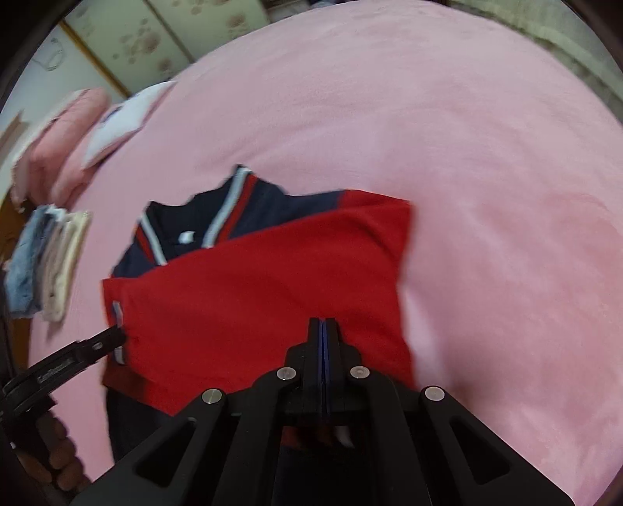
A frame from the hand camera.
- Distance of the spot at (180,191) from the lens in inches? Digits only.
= 7.5
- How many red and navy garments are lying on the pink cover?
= There is one red and navy garment.
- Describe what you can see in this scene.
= A red and navy garment with light stripes lies on a large, soft pink surface that looks like a bed. Folded clothes and pillows are at the left, with floral-patterned panels in the background. Black gripper parts reach in from the bottom, and a hand is visible at the lower left.
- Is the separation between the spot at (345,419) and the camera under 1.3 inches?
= no
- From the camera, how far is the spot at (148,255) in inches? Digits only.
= 7.0
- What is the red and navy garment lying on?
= A soft pink bedspread
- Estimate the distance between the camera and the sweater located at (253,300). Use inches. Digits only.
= 5.3
